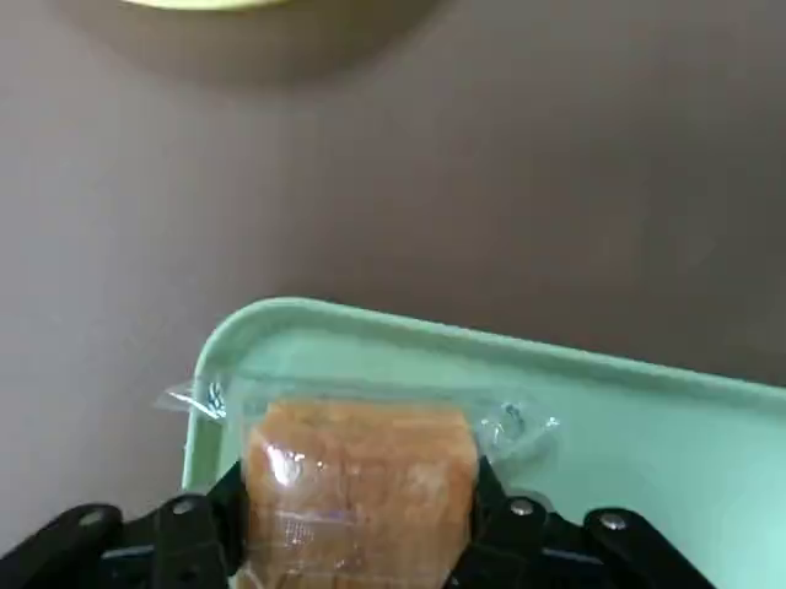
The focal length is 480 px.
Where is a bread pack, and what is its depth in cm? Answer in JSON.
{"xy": [360, 484], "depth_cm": 11.5}
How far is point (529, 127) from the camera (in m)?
0.160
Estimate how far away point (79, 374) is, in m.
0.181
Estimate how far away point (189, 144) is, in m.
0.166
